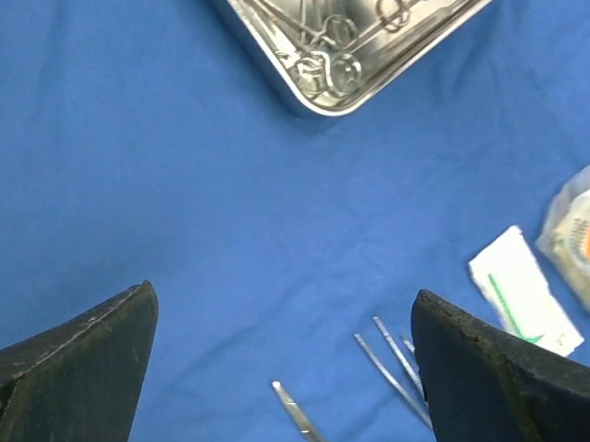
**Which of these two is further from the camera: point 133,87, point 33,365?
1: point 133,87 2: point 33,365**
1

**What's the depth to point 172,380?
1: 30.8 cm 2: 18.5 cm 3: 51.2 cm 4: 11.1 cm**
1

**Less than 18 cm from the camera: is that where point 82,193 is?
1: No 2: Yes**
1

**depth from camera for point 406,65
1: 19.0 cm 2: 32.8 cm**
2

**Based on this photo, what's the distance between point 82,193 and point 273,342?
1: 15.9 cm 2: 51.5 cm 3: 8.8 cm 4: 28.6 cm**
1

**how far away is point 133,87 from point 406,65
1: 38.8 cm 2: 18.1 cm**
2

